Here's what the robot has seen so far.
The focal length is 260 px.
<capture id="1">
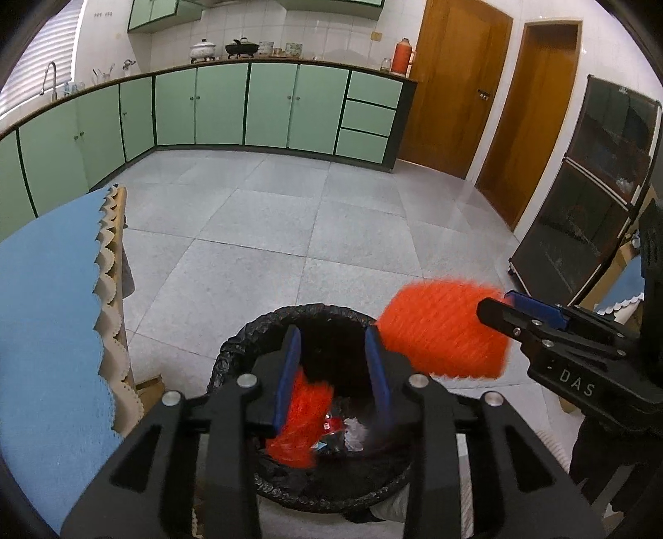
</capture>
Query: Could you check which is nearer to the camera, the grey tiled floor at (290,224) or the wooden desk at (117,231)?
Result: The closer one is the wooden desk.
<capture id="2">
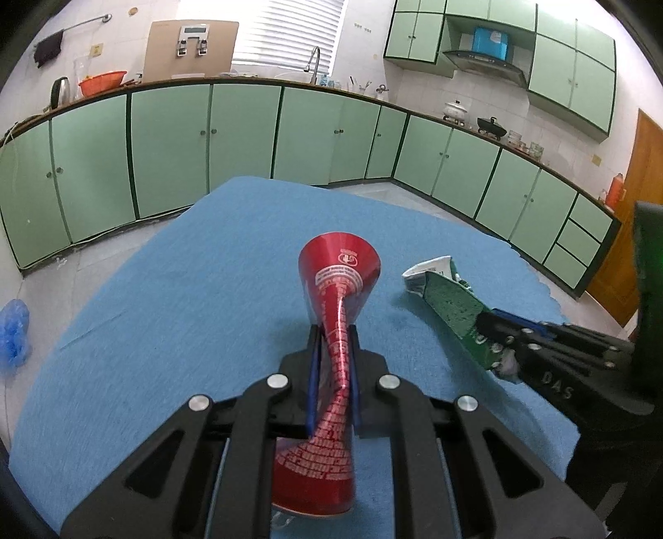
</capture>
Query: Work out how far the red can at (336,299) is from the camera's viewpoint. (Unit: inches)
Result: The red can at (336,299) sits about 3.9 inches away.
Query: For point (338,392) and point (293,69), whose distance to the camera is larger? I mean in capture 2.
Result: The farther one is point (293,69).
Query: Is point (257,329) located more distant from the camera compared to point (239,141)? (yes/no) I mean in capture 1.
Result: no
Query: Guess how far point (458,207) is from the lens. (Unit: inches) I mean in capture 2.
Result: Close to 79.1 inches.
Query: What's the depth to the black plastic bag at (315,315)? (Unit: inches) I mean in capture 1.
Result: 16.5 inches from the camera.
